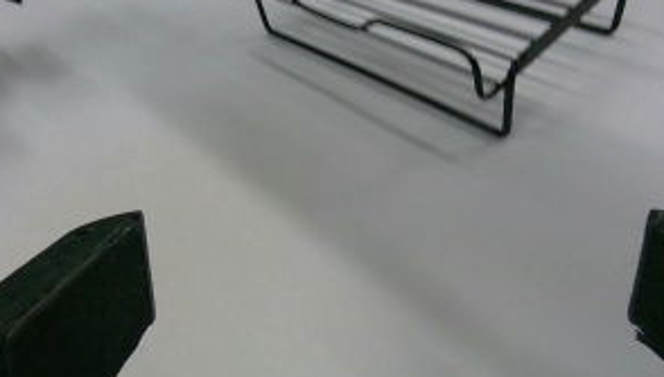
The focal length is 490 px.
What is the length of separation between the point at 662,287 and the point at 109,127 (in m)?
0.309

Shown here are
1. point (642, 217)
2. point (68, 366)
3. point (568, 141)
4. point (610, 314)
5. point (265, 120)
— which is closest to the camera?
point (68, 366)

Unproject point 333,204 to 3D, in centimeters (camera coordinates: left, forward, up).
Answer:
(-0.1, 23.2, -0.7)

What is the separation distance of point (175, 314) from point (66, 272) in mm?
147

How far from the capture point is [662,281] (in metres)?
0.081

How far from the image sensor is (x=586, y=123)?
0.772ft

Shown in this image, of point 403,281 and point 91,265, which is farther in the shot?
point 403,281

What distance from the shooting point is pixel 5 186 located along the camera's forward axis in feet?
0.956

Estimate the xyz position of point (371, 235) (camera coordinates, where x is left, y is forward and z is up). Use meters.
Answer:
(-0.017, 0.215, -0.021)

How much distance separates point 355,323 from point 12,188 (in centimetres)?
22.6

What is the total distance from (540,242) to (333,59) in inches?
6.96

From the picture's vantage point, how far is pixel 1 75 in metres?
0.391

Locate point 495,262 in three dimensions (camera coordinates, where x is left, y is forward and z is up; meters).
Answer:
(-0.065, 0.194, -0.030)

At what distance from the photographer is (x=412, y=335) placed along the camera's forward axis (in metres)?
0.181

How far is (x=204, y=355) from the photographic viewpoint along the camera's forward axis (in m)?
0.192

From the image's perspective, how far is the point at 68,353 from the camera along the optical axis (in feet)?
0.219

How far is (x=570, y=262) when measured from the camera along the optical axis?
0.188m

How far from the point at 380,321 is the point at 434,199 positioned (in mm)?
64

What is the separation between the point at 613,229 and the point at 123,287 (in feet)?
0.609

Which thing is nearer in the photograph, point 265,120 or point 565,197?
point 565,197

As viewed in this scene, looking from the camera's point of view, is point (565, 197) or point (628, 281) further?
point (565, 197)

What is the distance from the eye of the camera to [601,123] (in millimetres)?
233

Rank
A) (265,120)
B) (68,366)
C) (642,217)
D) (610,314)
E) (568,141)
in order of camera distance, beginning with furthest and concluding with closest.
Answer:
(265,120), (568,141), (642,217), (610,314), (68,366)
